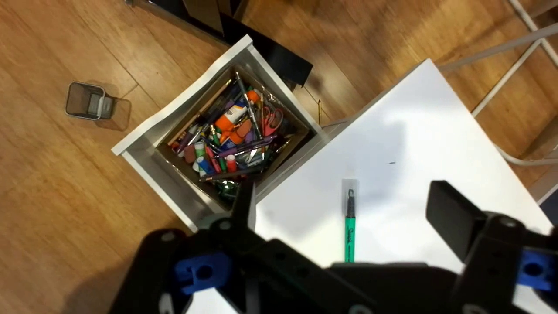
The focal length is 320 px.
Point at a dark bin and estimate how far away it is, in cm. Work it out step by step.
Position in the image: (79, 101)
Endpoints: (87, 119), (94, 85)
Size in the image = sqrt((94 - 87)**2 + (119 - 85)**2) = 35 px
Real size ~ 10.4 cm
Distance from the camera = focal length * real size / size in the image = 320 * 10.4 / 35 = 95.1 cm
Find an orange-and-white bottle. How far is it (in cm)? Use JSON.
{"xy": [230, 116], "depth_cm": 65.1}
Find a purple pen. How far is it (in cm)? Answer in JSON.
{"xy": [244, 148], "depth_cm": 66.3}
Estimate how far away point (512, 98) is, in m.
1.19
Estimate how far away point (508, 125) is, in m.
1.20
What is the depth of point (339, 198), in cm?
35.0
